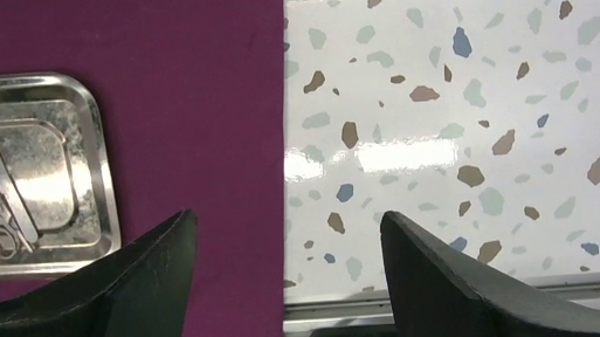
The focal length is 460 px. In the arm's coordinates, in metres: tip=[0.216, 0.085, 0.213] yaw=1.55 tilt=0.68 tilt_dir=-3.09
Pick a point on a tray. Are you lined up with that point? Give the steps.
Tray: at (42, 118)
Spot straight below the gripper: (307, 139)
Gap right in the picture ≈ -0.203 m
Gap up in the picture ≈ 0.015 m
Picture right, in the arm's axes = (cos(yaw), sin(yaw)) = (cos(1.55), sin(1.55)) = (0.021, 1.000)
Picture up, in the arm's axes = (-sin(yaw), cos(yaw)) = (-1.000, 0.021)
Move = gap right * picture right + gap up * picture up = -0.203 * (0.021, 1.000) + 0.015 * (-1.000, 0.021) = (-0.019, -0.203) m
Target = tip + move = (0.216, 0.085) + (-0.019, -0.203) = (0.197, -0.118) m
Length of the move = sqrt((-0.019)^2 + (-0.203)^2) = 0.204 m
Lined up (within 0.02 m)? 0.204 >= 0.02, so no
